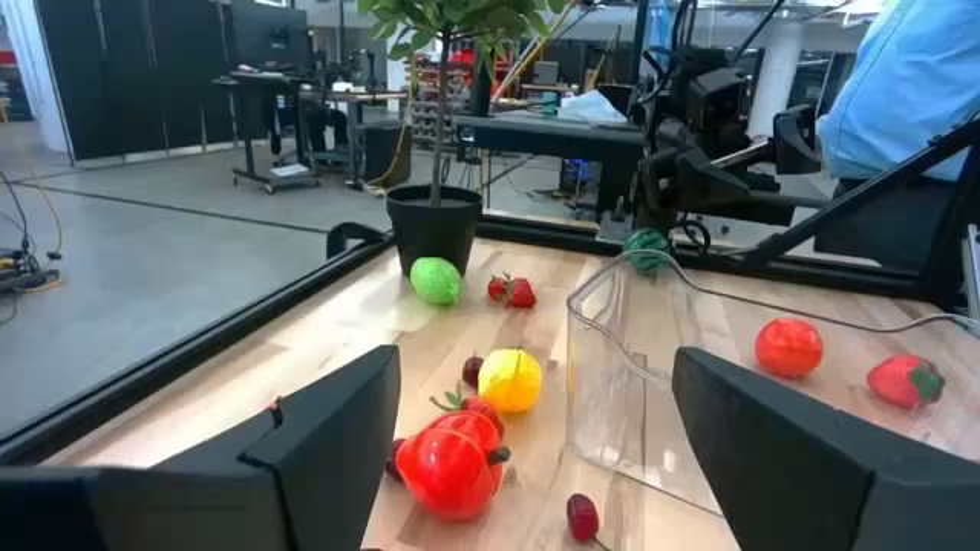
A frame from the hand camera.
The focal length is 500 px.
[request] For an observer opposite the camera and looking at it, does the tomato at column 787, row 342 appear to the left of the yellow fruit at column 512, row 369?
[reply] Yes
[request] Someone meant to say 'the right one' of the tomato at column 787, row 342 and the yellow fruit at column 512, row 369, as the camera sees them, but said 'the left one' by mistake. Which did they intend, the yellow fruit at column 512, row 369 or the tomato at column 787, row 342?
[reply] The tomato
